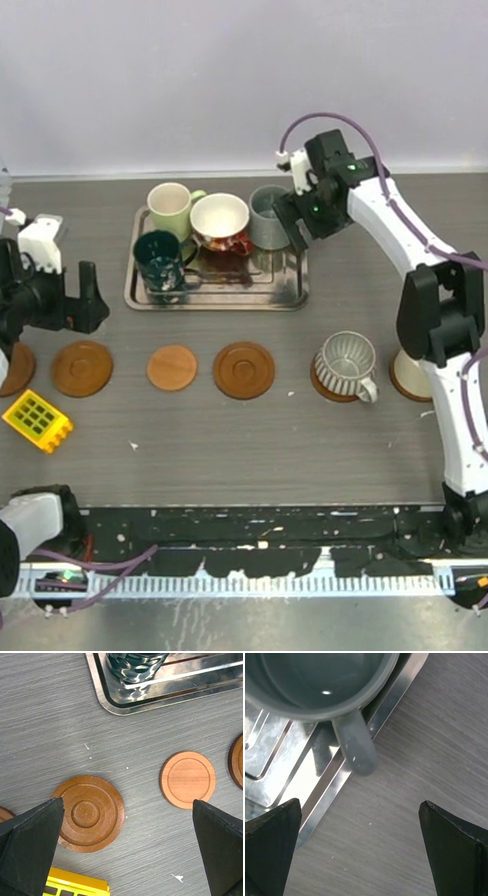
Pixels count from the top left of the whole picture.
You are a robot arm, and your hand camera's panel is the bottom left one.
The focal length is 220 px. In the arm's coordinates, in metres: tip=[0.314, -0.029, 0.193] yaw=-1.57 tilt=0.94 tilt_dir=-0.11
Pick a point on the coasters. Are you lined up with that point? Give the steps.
Coasters: pixel (88, 812)
Where the gripper would land if lowered vertically: (111, 795)
Offset right in the image: about -0.032 m
Offset up in the image: about -0.024 m
Image right, in the arm's axes = (cos(yaw), sin(yaw)) = (cos(-1.57), sin(-1.57)) = (0.001, -1.000)
Image up, in the arm's axes = (-sin(yaw), cos(yaw)) = (1.000, 0.001)
Move = offset right * image right + offset up * image up = -0.032 * (0.001, -1.000) + (-0.024) * (1.000, 0.001) = (-0.024, 0.032) m
Goal = tip + move = (0.314, -0.029) + (-0.024, 0.032) = (0.290, 0.003) m
Length of the move = sqrt((-0.024)^2 + 0.032^2) = 0.040 m
Lined up (within 0.02 m)? 0.040 >= 0.02, so no
